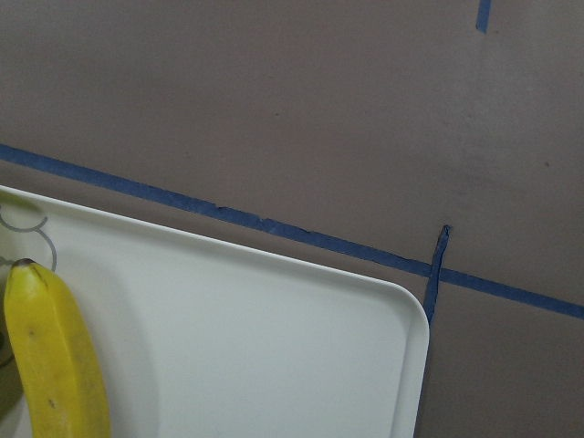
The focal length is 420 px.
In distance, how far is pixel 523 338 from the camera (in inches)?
12.53

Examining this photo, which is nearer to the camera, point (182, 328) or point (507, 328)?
point (182, 328)

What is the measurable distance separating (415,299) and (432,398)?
7.2 centimetres

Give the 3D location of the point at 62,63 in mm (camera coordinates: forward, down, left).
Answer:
(288, -108, 157)

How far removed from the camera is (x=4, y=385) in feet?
0.84

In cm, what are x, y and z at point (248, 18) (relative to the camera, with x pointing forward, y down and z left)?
(31.6, -15.1, 3.3)

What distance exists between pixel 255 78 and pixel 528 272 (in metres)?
0.25

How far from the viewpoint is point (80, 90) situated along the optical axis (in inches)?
11.34

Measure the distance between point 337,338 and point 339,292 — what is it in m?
0.03

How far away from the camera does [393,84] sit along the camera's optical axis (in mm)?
329

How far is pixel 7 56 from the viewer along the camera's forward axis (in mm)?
283

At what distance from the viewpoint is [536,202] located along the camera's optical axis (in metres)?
0.34

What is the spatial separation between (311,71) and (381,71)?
0.06 m

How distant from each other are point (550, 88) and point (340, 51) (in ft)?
0.60

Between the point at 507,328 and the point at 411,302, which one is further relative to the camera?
the point at 507,328

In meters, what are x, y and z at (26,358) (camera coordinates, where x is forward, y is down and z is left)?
(0.230, 0.074, 0.145)

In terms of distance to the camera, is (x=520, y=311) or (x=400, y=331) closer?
(x=400, y=331)

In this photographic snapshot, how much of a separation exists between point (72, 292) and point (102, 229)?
0.04m

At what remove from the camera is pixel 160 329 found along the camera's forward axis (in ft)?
0.90

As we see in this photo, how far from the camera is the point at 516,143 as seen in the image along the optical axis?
34.1 cm

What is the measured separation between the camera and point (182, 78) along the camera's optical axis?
0.989 ft
